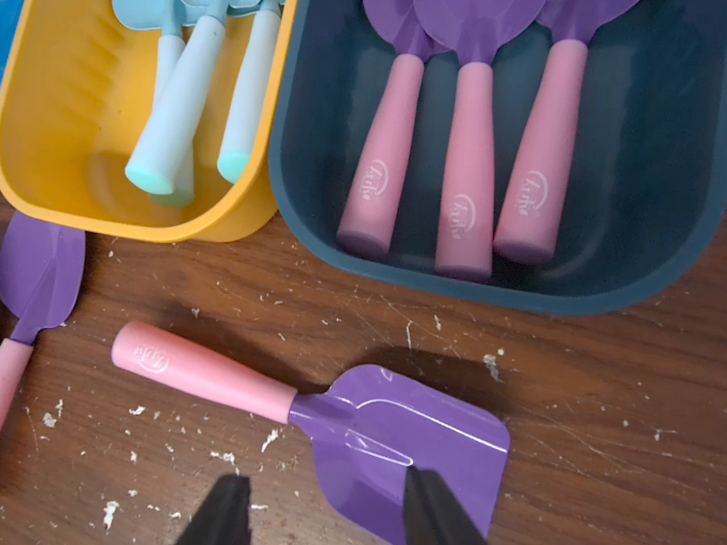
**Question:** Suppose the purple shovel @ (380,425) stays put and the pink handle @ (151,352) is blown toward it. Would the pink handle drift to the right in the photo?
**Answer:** yes

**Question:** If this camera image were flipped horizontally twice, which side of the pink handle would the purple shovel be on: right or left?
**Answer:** right

